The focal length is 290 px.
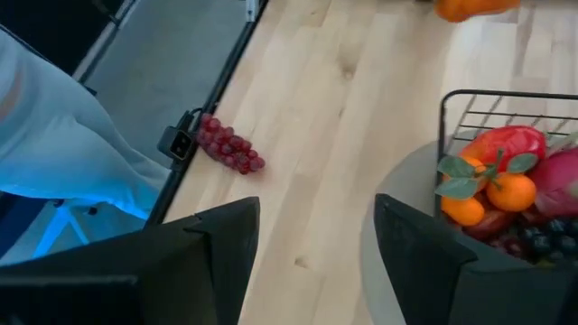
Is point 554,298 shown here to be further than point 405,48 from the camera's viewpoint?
No

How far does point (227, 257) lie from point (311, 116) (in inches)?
17.94

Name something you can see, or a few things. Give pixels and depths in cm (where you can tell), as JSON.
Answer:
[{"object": "wire wall", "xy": [447, 127]}, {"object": "red mango", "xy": [506, 145], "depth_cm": 32.6}]

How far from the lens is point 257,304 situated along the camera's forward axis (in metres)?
0.41

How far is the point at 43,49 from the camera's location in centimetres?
200.1

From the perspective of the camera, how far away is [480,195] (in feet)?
1.10

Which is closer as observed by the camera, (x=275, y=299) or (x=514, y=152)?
(x=514, y=152)

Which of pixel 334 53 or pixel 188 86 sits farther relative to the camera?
pixel 188 86

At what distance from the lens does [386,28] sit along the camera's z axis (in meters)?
0.56

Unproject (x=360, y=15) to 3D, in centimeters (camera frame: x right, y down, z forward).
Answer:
(15.2, -29.2, 58.4)

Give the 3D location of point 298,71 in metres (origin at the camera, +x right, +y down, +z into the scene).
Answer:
(0.025, -0.171, 0.561)

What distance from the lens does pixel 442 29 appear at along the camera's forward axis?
20.59 inches

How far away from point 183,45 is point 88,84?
80.5 cm

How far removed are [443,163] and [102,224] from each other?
161.6 centimetres

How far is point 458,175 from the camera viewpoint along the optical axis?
302 mm

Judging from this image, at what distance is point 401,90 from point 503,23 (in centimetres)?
21.8

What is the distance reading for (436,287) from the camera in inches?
2.68

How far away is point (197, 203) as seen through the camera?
0.49 metres
